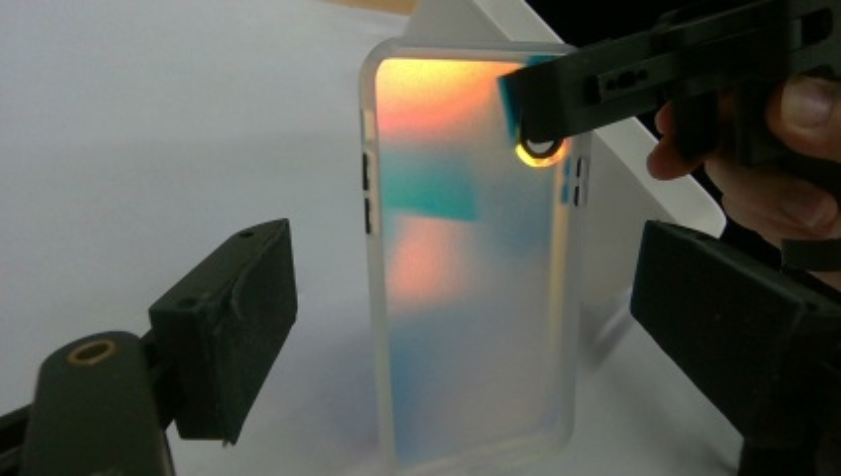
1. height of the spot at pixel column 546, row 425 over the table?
5.7 cm
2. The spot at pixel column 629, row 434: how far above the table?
0.0 cm
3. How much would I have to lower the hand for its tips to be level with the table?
11.0 cm
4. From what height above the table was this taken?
18.0 cm
